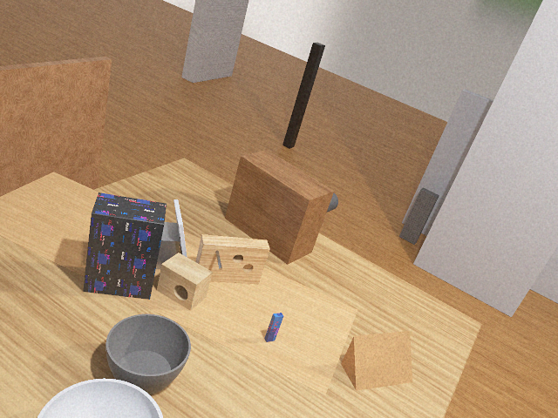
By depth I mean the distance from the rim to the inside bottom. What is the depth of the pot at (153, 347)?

Around 50 millimeters

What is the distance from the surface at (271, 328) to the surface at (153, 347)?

Around 170 millimeters

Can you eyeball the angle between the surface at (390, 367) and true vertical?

Around 40 degrees

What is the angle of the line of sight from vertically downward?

Around 61 degrees

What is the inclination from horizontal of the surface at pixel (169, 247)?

Around 90 degrees

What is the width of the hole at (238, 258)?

Around 18 millimeters

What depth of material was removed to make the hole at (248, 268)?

Around 8 millimeters

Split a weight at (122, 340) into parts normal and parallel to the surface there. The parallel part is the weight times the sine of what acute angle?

Around 72 degrees

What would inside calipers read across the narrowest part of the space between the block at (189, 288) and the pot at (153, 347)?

Around 85 millimeters

